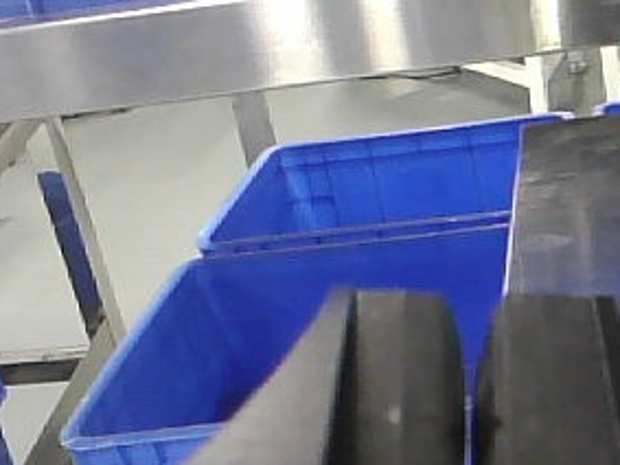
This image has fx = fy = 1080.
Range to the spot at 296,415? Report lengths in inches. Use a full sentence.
The spot at 296,415 sits 3.7 in from the camera.
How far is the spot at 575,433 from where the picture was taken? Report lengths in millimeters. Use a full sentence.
Along the camera's viewing axis, the spot at 575,433 is 92 mm out.
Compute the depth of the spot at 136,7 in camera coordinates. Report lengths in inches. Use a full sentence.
From the viewpoint of this photo, the spot at 136,7 is 26.8 in away.
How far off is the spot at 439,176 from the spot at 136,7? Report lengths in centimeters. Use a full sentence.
The spot at 136,7 and the spot at 439,176 are 83.2 cm apart.
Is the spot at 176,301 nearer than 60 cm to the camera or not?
no
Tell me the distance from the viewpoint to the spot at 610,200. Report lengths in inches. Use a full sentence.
The spot at 610,200 has a depth from the camera of 21.0 in.
